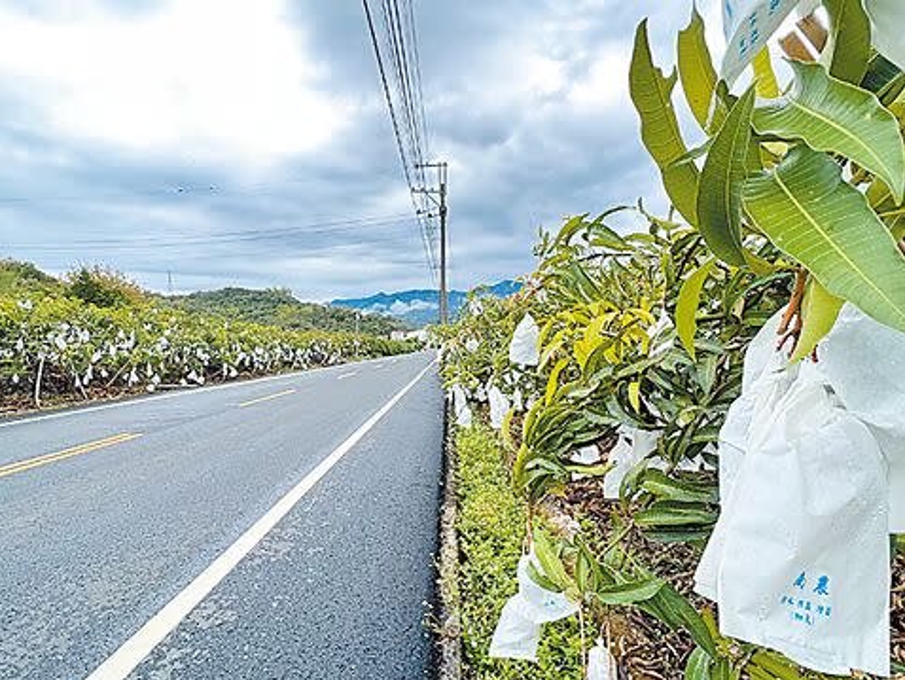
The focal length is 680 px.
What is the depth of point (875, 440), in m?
0.53
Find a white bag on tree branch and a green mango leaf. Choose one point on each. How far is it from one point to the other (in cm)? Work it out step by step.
White bag on tree branch: pixel (807, 538), depth ≈ 53.0 cm
Green mango leaf: pixel (837, 239), depth ≈ 51.1 cm
Gap in the image plane ≈ 23.0 cm
Depth gap = 53.0 − 51.1 = 1.9 cm
Straight-line distance = √(gap in the image plane² + depth gap²) = √(23.0² + 1.9²) = 23.1 cm
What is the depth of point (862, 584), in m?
0.53
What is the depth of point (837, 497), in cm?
52.7
